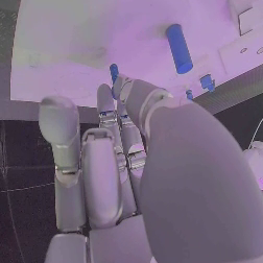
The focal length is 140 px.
<question>From the camera's point of view, which is nearer: the surface at (187, 89) or the surface at (116, 1)?</question>
<answer>the surface at (116, 1)</answer>
<question>From the camera's point of view, which is nearer: the surface at (260, 113) or the surface at (74, 89)?</question>
<answer>the surface at (74, 89)</answer>
<question>From the camera's point of view, which is nearer: the surface at (190, 37) or the surface at (219, 18)?</question>
<answer>the surface at (219, 18)</answer>
<question>Is the surface at (54, 76) less than 4 inches away from where the picture was taken? Yes or no?</question>
<answer>no</answer>
<question>Give me the direct distance from the surface at (219, 18) to the surface at (260, 113). Measure in inches.</question>
<answer>27.8 inches</answer>
